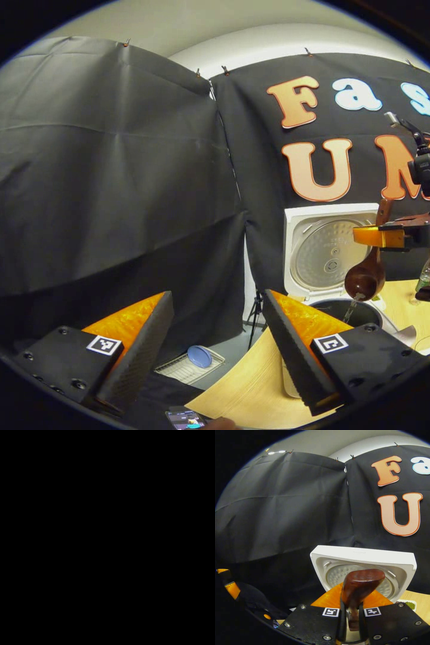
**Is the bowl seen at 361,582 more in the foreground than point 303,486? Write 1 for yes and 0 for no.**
1

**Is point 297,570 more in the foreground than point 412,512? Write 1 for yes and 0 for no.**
0

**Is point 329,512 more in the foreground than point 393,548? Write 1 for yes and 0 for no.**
0

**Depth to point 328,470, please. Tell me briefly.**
Somewhere near 747 millimeters.

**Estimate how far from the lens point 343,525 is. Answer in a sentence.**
The depth is 831 millimeters.

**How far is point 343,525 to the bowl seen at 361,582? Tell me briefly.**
Roughly 801 millimeters in a straight line.

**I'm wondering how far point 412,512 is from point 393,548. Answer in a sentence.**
That's roughly 311 millimeters.

